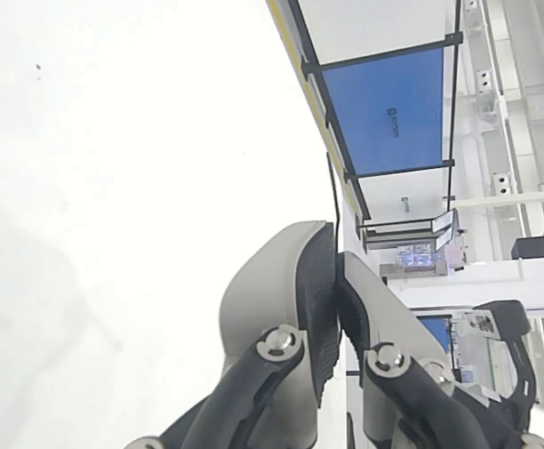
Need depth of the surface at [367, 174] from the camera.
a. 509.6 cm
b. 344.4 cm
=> b.
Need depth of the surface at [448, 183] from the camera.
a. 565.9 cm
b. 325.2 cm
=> b.
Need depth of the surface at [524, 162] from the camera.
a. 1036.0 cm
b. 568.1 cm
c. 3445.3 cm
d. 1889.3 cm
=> b.
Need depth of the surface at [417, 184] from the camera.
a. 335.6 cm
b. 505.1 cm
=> a.
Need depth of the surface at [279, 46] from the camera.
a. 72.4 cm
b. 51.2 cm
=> b.
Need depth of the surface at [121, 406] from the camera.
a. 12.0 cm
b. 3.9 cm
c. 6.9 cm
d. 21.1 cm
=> d.
